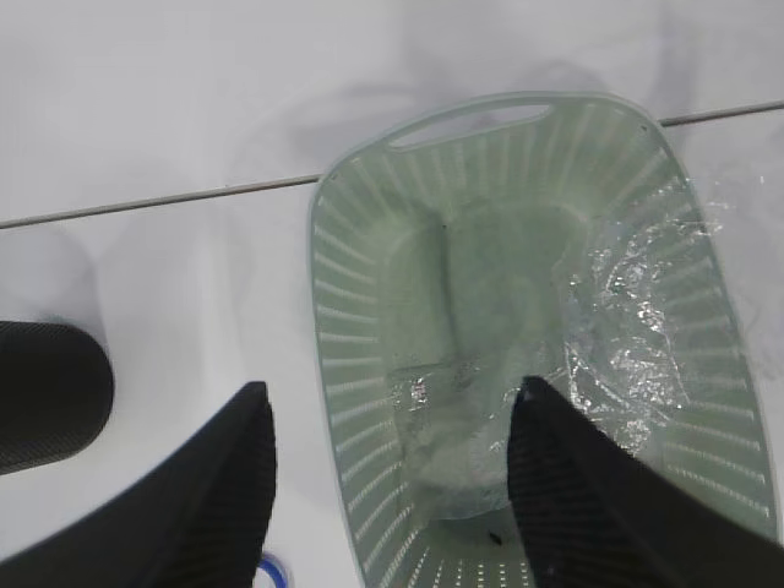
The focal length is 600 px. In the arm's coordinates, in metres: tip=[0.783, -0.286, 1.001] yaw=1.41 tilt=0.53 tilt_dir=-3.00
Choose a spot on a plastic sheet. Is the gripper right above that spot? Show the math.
Plastic sheet: pixel (638, 330)
Spot straight below the gripper: (447, 345)
Error right in the image ≈ 0.093 m
Error up in the image ≈ 0.009 m
Image right, in the arm's axes = (cos(yaw), sin(yaw)) = (cos(1.41), sin(1.41)) = (0.160, 0.987)
Image up, in the arm's axes = (-sin(yaw), cos(yaw)) = (-0.987, 0.160)
Move = error right × image right + error up × image up = 0.093 × (0.160, 0.987) + 0.009 × (-0.987, 0.160) = (0.006, 0.093) m
Goal = tip + move = (0.783, -0.286) + (0.006, 0.093) = (0.789, -0.193) m
Distance to move = √(0.006² + 0.093²) = 0.093 m
Lined up (within 0.02 m)? 0.093 ≥ 0.02, so no
